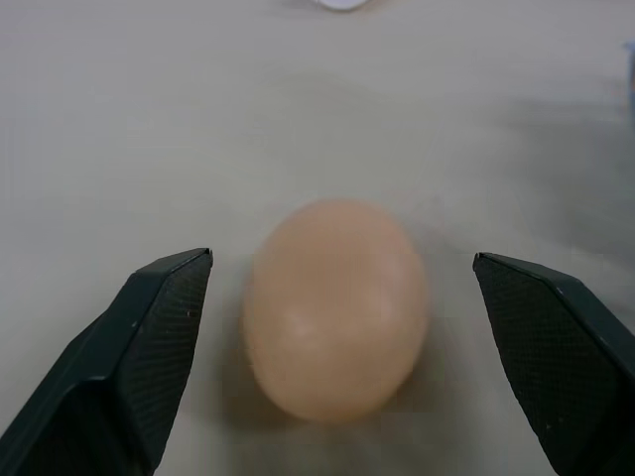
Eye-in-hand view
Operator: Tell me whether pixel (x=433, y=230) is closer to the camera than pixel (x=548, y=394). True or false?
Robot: false
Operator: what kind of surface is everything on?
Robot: A plain, light greyish surface
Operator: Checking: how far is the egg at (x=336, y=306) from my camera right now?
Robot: 3.4 inches
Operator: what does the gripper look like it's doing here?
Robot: Probably about to pick up an egg
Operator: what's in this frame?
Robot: A brown egg sits on a plain pale surface between two dark gripper fingers, with bits of a white object and a bluish object cut off at the edges.
